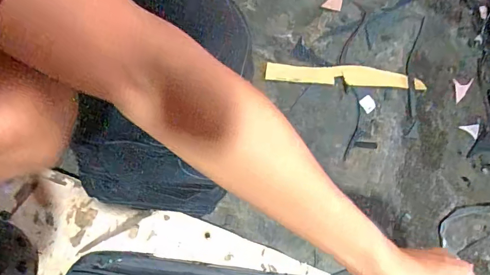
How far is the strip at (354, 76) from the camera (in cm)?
59.5
